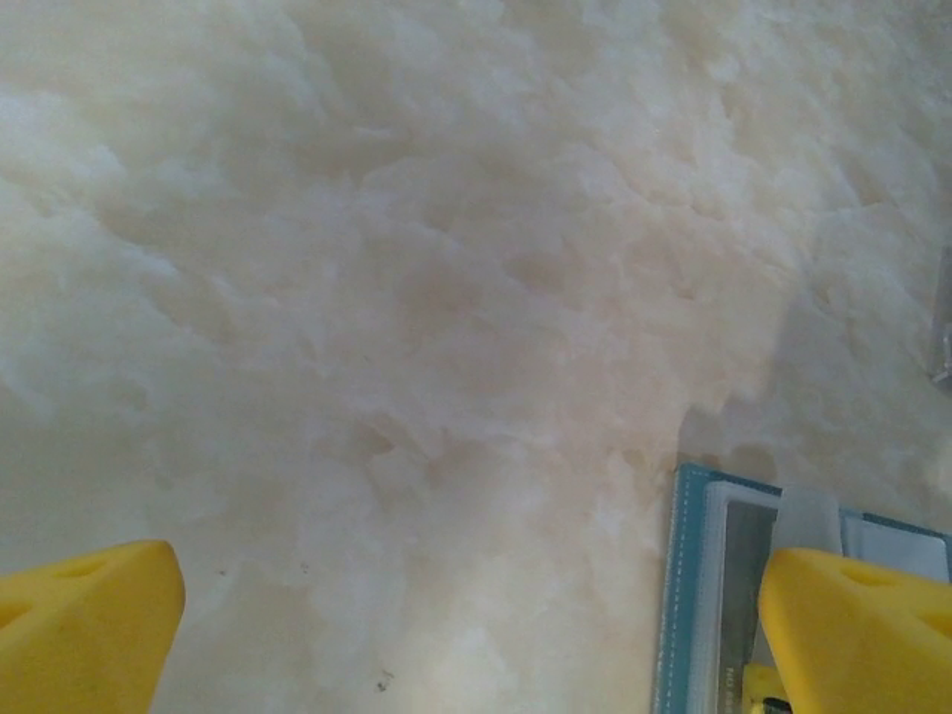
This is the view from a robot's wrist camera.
Lateral offset direction of the holder located at column 686, row 595 relative to the TCP: left or right?
A: left
B: right
-> B
Forward distance along the gripper's pointing direction, fingertips to the holder located at column 686, row 595?
A: 1.7 in
B: 3.0 in
-> B
Which way in the onboard image, up or down, gets the tool pointing at the holder located at column 686, row 595?
A: up
B: down
-> B
